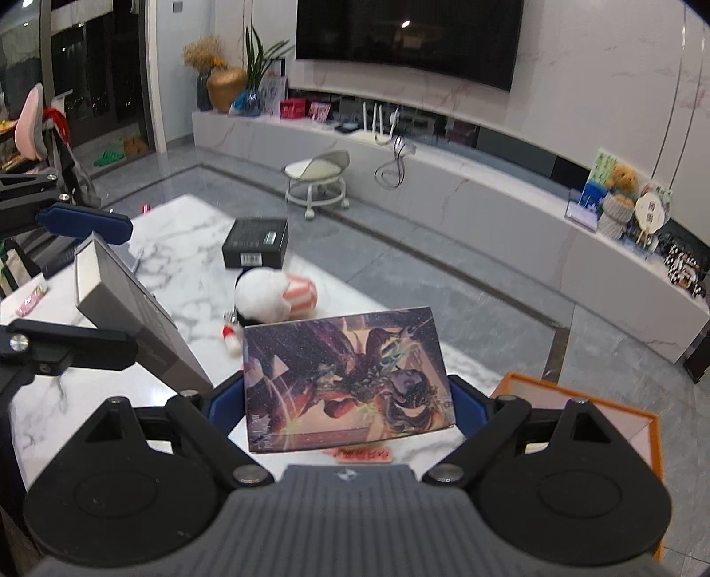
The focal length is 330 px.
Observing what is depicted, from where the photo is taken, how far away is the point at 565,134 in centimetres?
108.1

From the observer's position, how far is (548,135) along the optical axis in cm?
113.5

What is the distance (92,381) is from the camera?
14.21 inches

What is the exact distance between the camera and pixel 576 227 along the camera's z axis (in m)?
1.053

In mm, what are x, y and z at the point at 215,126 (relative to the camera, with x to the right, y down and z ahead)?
(-989, -1271, 2083)

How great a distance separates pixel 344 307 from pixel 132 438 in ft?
1.461

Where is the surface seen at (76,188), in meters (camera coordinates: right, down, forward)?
(-1.405, -0.567, 1.211)

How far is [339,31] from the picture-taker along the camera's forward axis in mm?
1315

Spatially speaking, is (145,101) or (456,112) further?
(145,101)

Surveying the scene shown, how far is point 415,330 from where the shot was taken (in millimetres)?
125

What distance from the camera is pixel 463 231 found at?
4.585 ft

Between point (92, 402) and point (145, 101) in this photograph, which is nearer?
point (92, 402)

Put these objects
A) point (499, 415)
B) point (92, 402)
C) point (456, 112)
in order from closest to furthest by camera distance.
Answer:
point (499, 415)
point (92, 402)
point (456, 112)

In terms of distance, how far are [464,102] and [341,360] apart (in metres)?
1.598

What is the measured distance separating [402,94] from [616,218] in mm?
1170

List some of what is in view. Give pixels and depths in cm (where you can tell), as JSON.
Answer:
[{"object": "small red-and-white bottle", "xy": [231, 340], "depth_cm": 42.2}, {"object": "orange container", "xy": [639, 413]}, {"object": "black box", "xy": [255, 242], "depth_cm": 54.3}, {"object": "white plush toy", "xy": [266, 295], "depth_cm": 42.2}, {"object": "marble desk", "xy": [178, 240], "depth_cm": 62.1}, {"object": "illustrated card box", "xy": [349, 377], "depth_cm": 11.7}]

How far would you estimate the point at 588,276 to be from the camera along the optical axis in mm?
1100

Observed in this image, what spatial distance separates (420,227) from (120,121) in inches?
134.07
